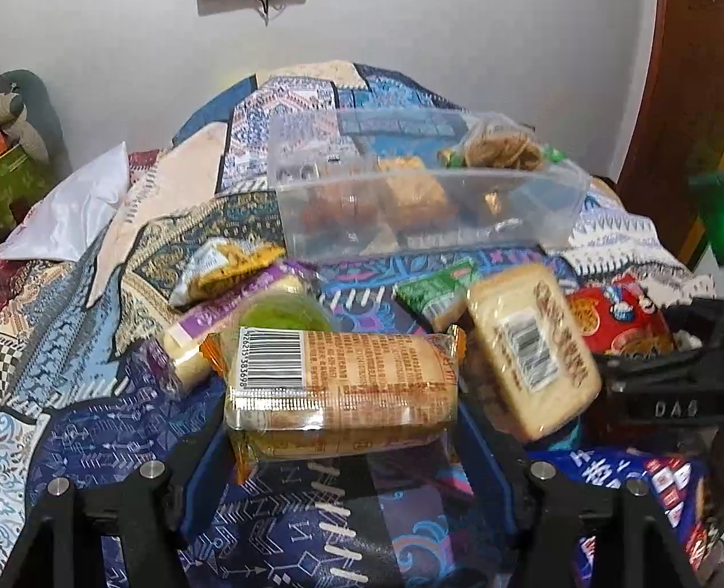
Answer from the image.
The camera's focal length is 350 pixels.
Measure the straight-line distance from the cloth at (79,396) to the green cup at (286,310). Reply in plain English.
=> Best guess: 6.7 inches.
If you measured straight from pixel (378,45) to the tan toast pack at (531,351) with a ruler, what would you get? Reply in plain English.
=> About 57.3 inches.
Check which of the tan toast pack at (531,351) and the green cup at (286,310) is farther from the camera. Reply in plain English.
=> It's the green cup.
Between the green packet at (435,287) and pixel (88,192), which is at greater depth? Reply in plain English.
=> I think pixel (88,192).
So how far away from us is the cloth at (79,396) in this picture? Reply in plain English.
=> Its depth is about 7.0 inches.
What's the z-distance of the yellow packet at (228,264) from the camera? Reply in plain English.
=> It's about 7.8 inches away.
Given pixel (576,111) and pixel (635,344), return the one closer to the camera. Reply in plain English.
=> The closer one is pixel (635,344).
